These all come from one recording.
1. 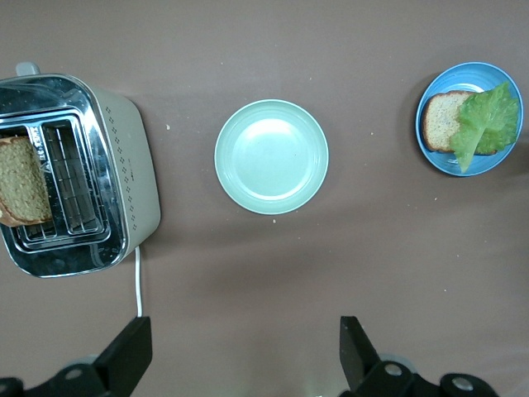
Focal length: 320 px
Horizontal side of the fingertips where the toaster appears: left
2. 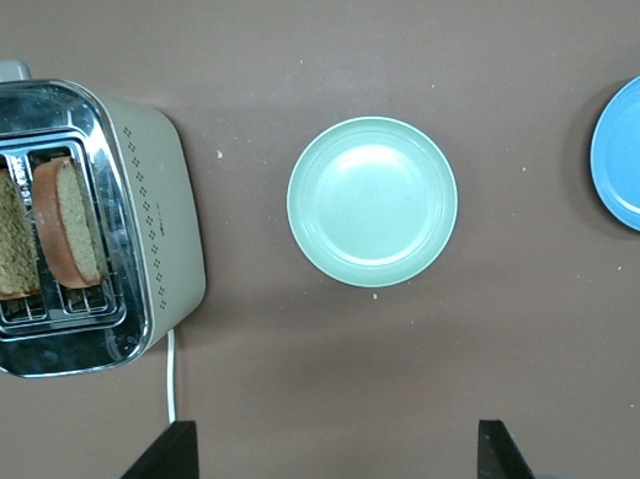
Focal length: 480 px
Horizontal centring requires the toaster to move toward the right.
